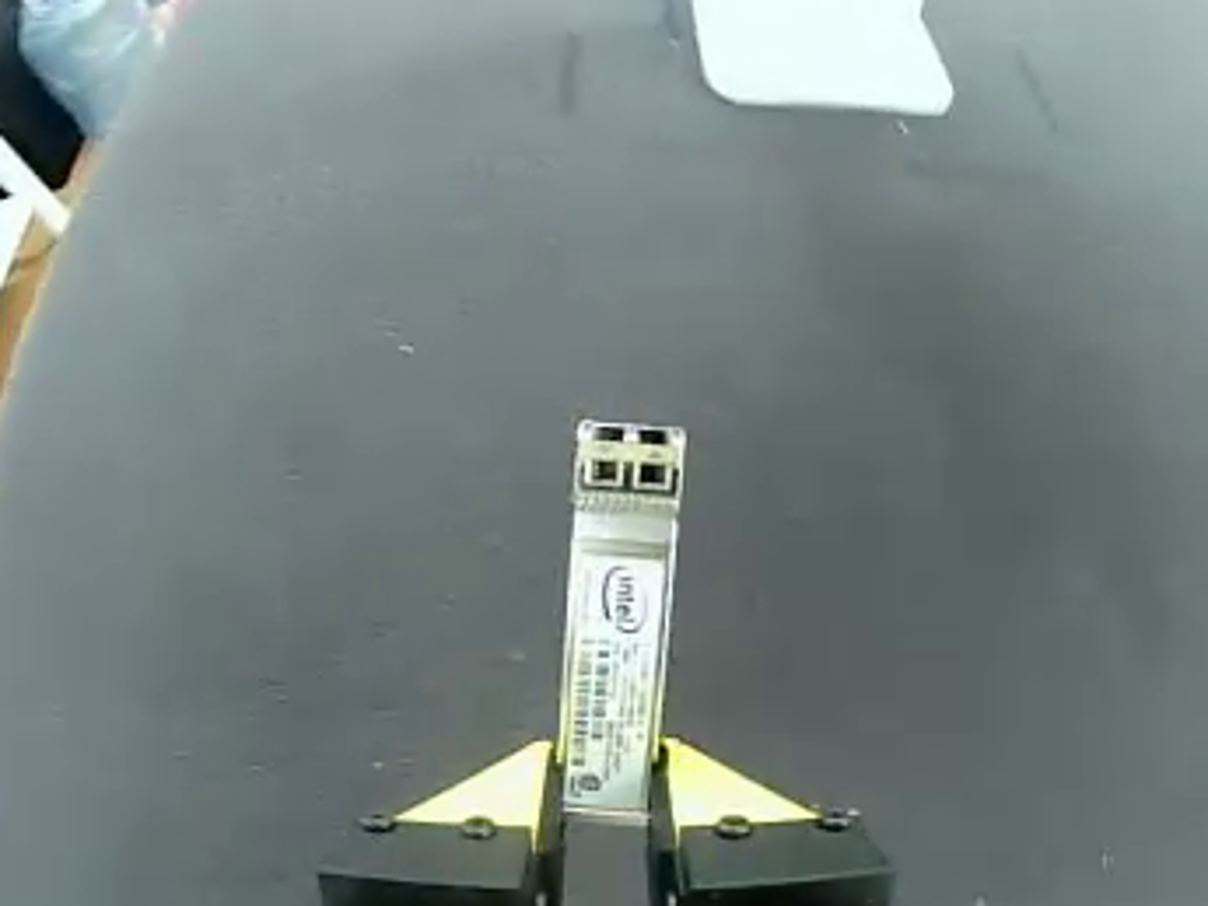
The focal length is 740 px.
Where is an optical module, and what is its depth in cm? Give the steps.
Position in the image: (614, 613)
Opposite edges: (568, 616), (670, 622)
Apparent size = √((670 − 568)² + (622 − 616)²) = 102 px
True size ≈ 1.4 cm
Distance = focal length × true size / apparent size = 740 × 1.4 / 102 = 10.2 cm
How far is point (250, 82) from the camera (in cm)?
22.2
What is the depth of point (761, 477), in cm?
16.2
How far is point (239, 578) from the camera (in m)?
0.158
